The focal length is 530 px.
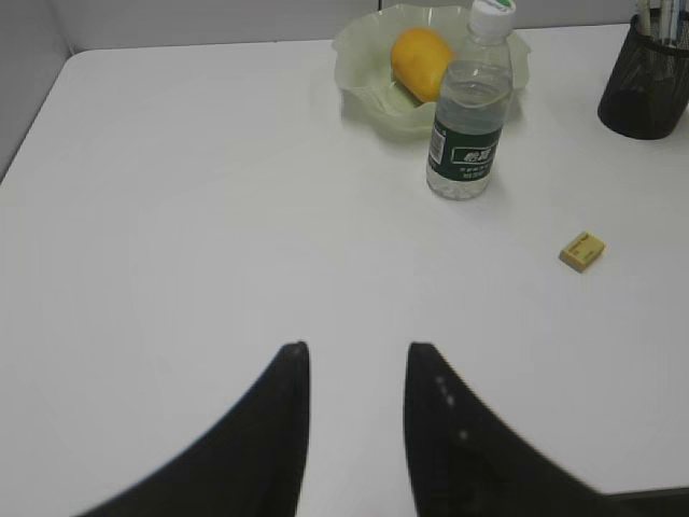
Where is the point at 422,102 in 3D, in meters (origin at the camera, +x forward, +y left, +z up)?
(0.587, -0.086, 0.152)

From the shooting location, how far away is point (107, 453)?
34.2 cm

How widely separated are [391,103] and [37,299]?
39.4 centimetres

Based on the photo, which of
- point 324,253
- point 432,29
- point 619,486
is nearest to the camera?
point 619,486

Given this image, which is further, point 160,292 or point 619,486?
point 160,292

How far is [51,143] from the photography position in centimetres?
55.1

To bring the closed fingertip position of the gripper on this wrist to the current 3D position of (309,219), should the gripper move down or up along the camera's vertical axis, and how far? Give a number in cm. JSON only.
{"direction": "up", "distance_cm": 5.4}

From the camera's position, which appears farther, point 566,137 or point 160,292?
point 566,137

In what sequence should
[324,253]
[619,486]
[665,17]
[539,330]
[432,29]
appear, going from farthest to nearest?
[432,29], [665,17], [324,253], [539,330], [619,486]

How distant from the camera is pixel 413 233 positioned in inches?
18.32

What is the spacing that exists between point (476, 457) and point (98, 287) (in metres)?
0.42

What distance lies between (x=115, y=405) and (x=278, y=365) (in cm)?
30.9

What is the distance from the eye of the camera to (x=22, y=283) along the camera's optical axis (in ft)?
1.42

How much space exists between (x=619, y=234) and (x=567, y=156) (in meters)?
0.10

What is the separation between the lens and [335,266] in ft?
1.45

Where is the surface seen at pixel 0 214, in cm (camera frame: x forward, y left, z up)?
(48.4, 31.1, 2.3)

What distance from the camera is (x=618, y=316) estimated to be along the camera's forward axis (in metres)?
0.41

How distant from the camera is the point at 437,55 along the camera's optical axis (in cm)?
56.0

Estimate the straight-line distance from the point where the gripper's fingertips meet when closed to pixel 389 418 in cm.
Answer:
25.1

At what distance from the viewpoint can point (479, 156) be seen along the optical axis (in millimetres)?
452

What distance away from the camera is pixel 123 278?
17.13 inches

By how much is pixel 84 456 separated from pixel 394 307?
0.23 meters

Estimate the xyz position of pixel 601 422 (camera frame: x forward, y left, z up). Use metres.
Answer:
(0.353, -0.170, -0.121)

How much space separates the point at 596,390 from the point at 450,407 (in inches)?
12.95

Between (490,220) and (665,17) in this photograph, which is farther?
(665,17)

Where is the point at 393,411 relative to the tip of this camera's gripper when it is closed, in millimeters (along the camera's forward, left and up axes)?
(239, -30, -81)

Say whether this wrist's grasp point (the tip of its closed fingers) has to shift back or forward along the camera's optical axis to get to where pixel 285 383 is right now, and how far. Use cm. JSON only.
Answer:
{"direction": "back", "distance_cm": 2.3}
